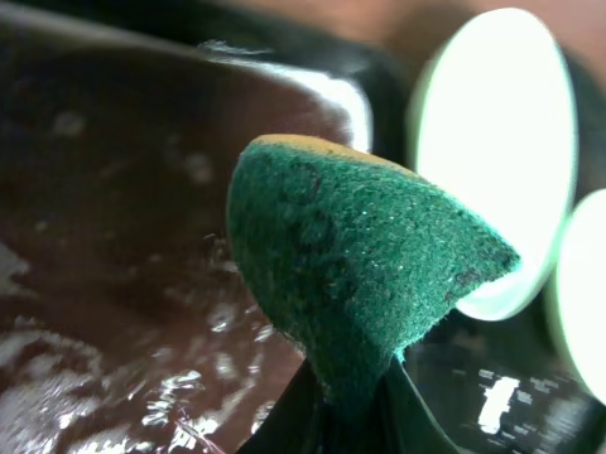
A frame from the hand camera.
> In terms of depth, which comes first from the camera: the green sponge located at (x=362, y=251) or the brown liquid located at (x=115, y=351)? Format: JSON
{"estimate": "green sponge"}
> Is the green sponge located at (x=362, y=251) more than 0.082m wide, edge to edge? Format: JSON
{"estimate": false}
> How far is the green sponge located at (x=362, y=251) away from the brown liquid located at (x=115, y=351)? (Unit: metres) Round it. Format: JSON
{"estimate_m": 0.13}
